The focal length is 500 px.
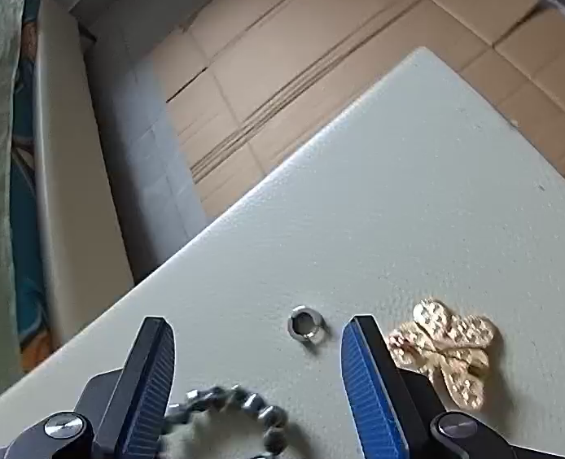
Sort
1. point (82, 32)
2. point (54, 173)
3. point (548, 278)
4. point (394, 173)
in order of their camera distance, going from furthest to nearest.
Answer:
point (82, 32)
point (54, 173)
point (394, 173)
point (548, 278)

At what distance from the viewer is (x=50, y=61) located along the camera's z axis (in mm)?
992

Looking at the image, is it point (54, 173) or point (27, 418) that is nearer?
point (27, 418)

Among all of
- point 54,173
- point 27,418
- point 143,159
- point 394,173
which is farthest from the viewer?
point 143,159

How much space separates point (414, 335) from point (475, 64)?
653 millimetres

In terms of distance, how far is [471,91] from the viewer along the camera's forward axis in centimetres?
17.9

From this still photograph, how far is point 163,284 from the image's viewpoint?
23.5 centimetres

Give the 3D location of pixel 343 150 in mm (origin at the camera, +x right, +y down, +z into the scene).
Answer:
(25, -32, 204)

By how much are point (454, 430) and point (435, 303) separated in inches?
3.29

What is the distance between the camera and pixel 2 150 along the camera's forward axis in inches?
25.93

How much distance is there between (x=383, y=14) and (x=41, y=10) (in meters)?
0.91

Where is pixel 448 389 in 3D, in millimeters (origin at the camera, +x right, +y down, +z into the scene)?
(51, 49, 143)

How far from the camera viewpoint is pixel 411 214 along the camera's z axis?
0.18 metres

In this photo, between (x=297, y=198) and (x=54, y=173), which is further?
(x=54, y=173)

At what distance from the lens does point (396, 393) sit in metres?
0.09

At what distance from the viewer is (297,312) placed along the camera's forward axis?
0.19 m

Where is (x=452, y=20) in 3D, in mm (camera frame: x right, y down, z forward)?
(284, -338, 742)

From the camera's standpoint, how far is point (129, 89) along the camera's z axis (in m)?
1.20

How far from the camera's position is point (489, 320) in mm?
148

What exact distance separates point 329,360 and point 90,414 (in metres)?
0.10

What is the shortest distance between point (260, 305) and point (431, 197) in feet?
0.26

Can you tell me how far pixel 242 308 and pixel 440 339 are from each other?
0.09 metres

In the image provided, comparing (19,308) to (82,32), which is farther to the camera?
(82,32)
